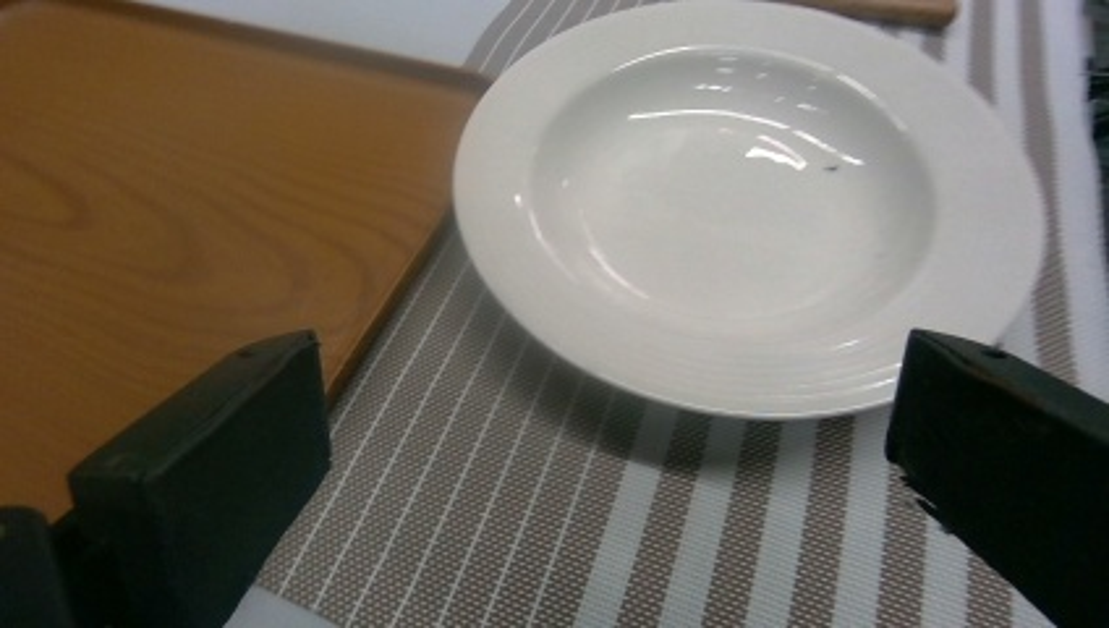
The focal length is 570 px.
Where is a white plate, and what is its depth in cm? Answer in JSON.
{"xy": [749, 202], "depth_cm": 23.6}
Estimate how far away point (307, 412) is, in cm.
8.2
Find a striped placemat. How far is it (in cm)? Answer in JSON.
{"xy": [537, 501], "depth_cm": 18.4}
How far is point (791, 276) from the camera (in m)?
0.216
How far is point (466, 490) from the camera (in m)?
0.187
